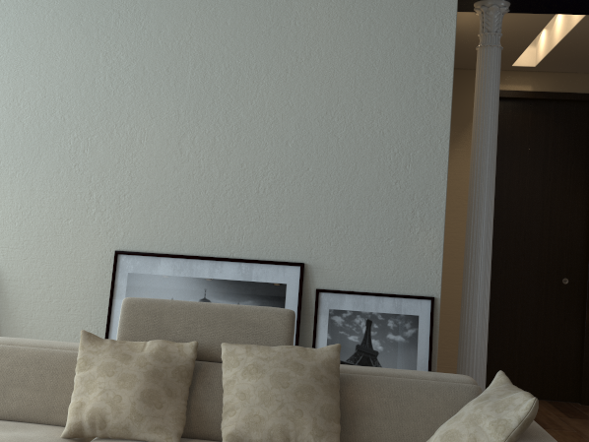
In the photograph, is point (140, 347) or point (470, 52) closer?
point (140, 347)

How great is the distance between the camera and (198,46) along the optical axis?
5.42m

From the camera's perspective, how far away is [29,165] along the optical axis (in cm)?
546

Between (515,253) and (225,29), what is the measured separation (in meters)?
4.02

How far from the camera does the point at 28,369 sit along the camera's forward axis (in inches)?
148

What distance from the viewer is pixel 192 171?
5.39 meters

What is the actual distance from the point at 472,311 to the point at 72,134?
2778 mm

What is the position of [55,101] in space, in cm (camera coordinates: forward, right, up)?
(546, -152, 76)

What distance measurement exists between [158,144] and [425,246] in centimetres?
176

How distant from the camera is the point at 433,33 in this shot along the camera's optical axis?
5.34 m

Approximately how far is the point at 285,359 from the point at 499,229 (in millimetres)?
5017

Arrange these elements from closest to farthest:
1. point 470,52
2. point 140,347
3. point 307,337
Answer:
point 140,347 → point 307,337 → point 470,52

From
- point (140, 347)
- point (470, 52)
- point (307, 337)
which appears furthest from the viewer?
point (470, 52)

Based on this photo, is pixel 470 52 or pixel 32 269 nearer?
pixel 32 269

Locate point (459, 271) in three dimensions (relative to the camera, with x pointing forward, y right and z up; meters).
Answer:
(8.16, 1.51, -0.46)

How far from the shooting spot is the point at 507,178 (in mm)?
8253

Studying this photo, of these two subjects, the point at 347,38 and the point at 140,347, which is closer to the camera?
the point at 140,347

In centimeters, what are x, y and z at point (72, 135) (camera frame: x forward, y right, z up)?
(545, -141, 54)

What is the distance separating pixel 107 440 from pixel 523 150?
19.0 ft

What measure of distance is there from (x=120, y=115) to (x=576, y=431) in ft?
13.4

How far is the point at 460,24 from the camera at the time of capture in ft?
22.0

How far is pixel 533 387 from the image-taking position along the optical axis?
817 centimetres

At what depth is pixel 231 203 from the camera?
5368 mm
